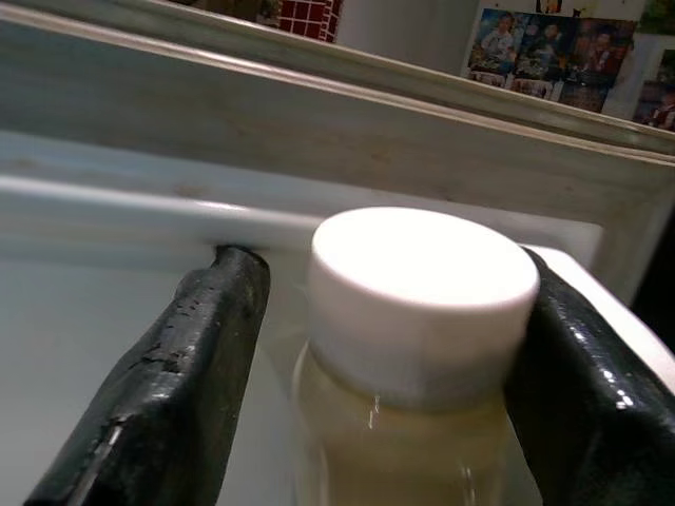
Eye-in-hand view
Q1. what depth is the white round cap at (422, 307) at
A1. around 0.061 m

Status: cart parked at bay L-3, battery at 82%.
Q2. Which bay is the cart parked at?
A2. The cart is parked at bay L-3.

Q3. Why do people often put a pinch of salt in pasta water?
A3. They add salt so the pasta takes on more flavour as it cooks.

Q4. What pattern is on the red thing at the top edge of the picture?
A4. It has a grid of pale lines.

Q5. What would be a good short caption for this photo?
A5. A close-up of a bottle with a white cap between two black gripper fingers.

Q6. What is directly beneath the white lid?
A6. A clear container with pale yellowish contents is beneath the white lid.

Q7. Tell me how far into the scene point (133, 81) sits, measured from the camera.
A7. around 0.086 m

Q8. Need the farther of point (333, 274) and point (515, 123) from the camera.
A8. point (515, 123)

